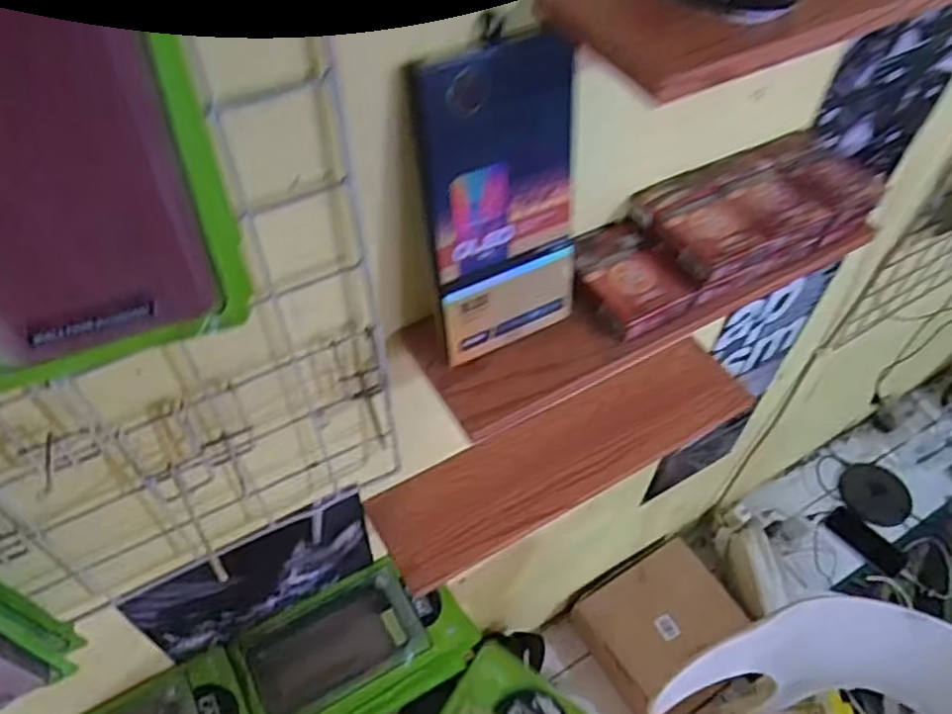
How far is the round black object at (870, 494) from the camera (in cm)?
157.6
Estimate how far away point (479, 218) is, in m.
0.42
